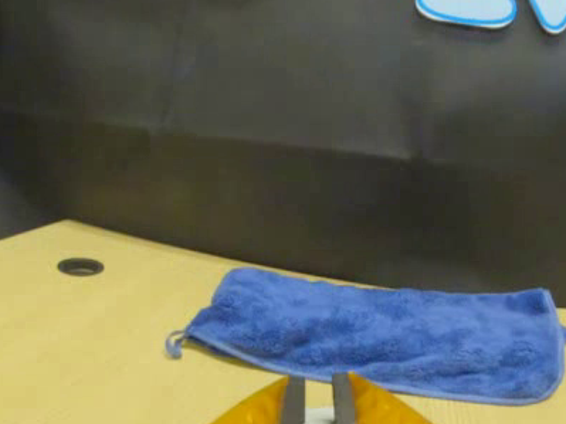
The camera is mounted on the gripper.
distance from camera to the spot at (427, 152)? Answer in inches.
23.2 in.

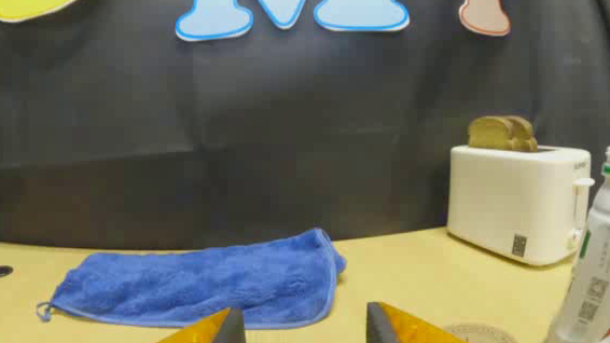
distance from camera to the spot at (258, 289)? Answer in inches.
16.0 in.

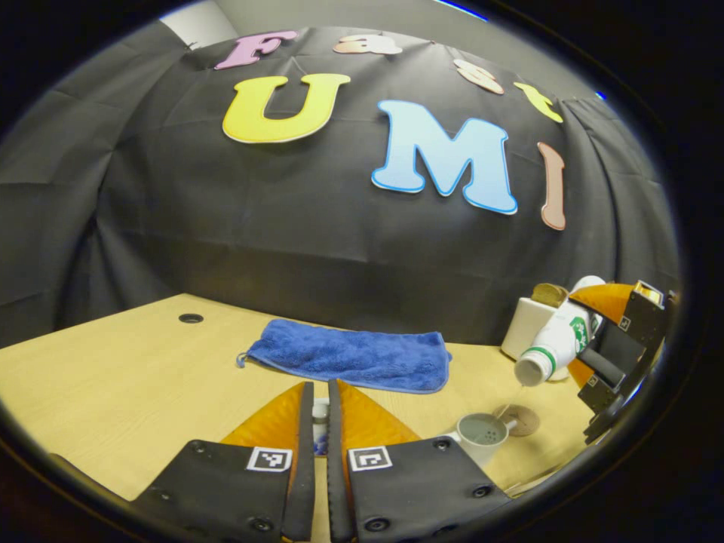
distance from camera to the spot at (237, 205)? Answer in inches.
23.4 in.

